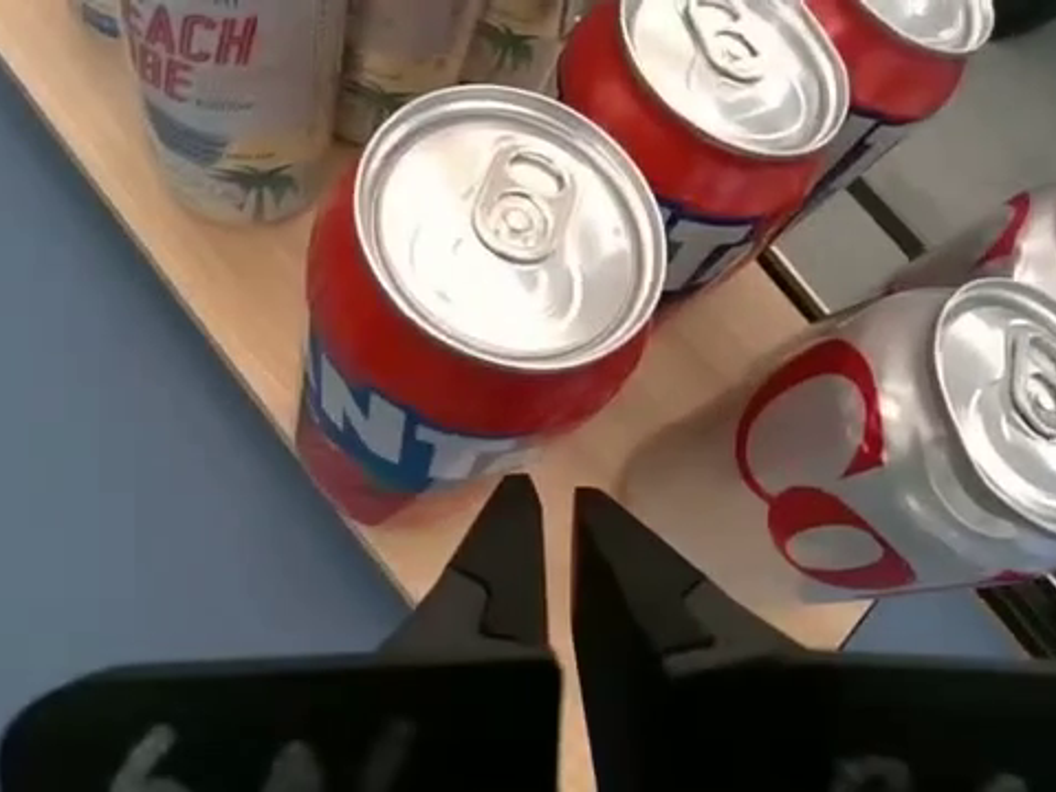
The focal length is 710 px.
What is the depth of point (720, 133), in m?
0.14
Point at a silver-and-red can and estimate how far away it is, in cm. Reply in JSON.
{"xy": [922, 460], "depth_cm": 13.1}
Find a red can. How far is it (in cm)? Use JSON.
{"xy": [482, 278], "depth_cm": 11.5}
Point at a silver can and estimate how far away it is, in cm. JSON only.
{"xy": [234, 58], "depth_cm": 16.7}
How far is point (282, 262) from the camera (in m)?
0.23
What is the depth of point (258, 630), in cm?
23.2
